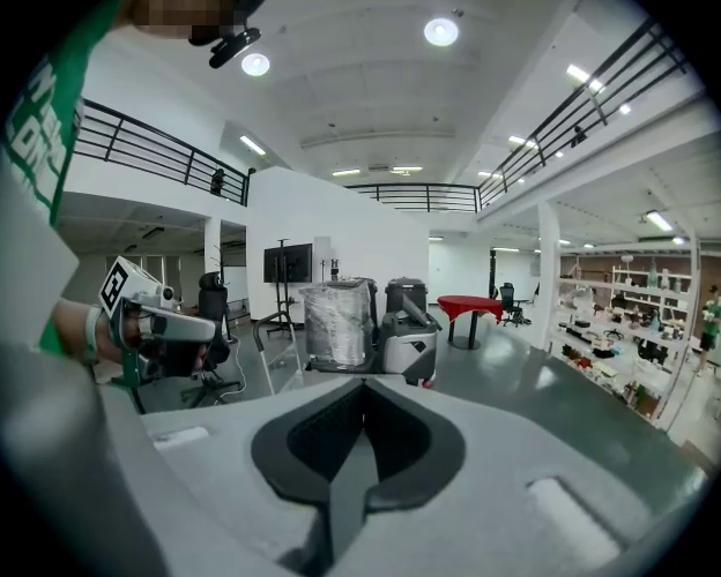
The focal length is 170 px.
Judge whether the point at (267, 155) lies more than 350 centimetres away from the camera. Yes
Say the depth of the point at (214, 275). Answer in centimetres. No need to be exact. About 132 centimetres
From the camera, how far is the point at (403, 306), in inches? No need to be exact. About 61 inches
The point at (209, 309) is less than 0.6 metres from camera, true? No
